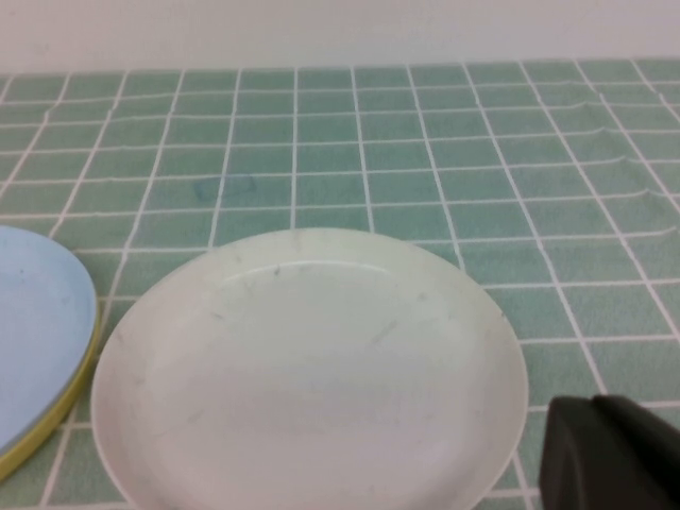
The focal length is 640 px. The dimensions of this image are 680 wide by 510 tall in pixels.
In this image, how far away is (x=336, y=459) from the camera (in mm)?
281

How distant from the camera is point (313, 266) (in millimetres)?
370

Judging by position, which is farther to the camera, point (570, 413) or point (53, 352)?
point (53, 352)

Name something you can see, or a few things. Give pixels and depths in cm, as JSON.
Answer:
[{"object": "yellow plate", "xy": [43, 430], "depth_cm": 27.6}, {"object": "white plate", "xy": [309, 372], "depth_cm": 31.7}]

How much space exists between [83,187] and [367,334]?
240 millimetres

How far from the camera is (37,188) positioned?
0.448 metres

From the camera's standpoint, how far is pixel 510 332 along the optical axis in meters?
0.316

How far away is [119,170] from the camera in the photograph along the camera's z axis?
0.465 m

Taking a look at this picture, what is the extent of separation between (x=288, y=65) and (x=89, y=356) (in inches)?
14.53

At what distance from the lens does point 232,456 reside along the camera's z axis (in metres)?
0.282

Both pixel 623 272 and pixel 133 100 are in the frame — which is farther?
pixel 133 100

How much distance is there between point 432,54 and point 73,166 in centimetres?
32.9

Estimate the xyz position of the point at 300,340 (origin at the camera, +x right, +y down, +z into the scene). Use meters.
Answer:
(-0.016, 0.040, 0.332)

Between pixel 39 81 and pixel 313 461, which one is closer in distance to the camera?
pixel 313 461

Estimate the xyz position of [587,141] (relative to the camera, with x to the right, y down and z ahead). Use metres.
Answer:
(0.196, -0.093, 0.496)

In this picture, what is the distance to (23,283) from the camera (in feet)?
1.194

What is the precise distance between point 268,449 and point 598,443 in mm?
209

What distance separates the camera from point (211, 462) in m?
0.279
